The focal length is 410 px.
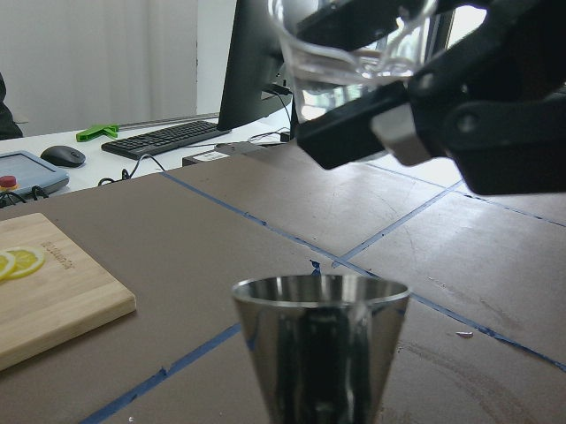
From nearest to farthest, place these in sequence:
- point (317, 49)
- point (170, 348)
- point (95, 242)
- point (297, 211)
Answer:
1. point (317, 49)
2. point (170, 348)
3. point (95, 242)
4. point (297, 211)

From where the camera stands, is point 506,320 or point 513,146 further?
point 506,320

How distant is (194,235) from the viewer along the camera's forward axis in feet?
1.823

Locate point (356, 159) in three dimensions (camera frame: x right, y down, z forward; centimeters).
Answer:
(2.5, -1.9, 13.9)

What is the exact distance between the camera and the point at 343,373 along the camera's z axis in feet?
0.310

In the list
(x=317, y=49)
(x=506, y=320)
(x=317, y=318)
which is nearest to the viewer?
(x=317, y=318)

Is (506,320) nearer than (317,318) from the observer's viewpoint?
No

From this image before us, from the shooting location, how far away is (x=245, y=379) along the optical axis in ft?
1.123

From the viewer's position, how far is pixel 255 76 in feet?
3.201

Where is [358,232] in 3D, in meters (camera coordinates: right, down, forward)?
(0.111, 0.027, 0.609)

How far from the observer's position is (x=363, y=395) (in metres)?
0.098

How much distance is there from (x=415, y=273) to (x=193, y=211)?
0.328m

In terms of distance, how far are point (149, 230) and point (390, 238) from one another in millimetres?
341

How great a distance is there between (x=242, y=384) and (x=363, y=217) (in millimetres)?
385

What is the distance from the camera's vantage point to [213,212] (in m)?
0.624

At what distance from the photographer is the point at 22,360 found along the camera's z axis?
33.4 cm

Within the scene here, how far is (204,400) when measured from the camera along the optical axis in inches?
12.58

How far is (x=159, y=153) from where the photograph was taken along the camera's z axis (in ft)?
3.810

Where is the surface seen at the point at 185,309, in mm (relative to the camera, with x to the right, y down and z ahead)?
(-99, 96, 415)

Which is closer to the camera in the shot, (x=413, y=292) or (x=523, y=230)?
(x=413, y=292)

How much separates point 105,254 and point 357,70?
1.446 feet

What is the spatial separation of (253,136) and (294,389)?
1.353 meters

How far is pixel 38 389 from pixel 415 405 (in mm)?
297
